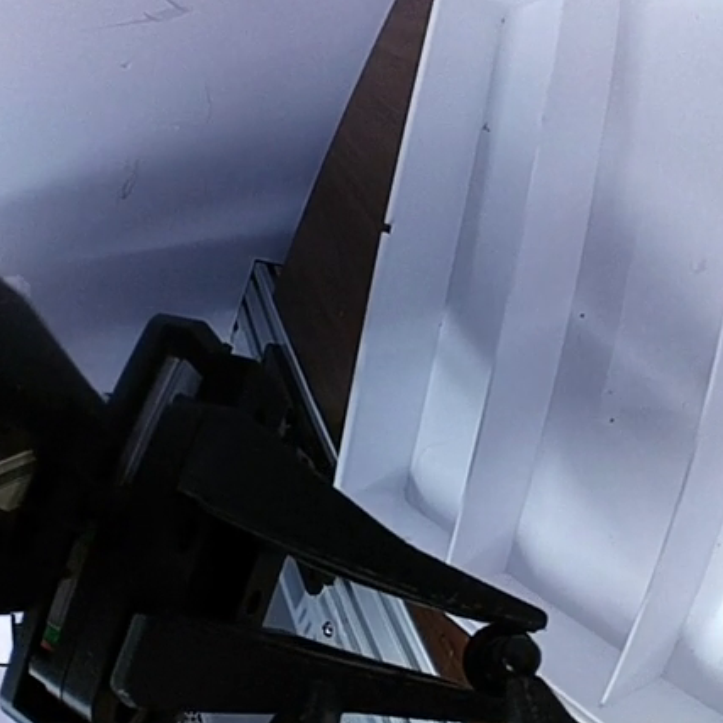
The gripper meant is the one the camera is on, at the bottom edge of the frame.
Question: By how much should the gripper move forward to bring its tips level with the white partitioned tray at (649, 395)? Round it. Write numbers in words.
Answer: ten centimetres

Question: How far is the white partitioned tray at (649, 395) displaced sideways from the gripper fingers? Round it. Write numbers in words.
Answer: right by seven centimetres

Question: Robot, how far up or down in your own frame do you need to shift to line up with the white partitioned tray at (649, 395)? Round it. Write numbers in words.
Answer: up by two centimetres

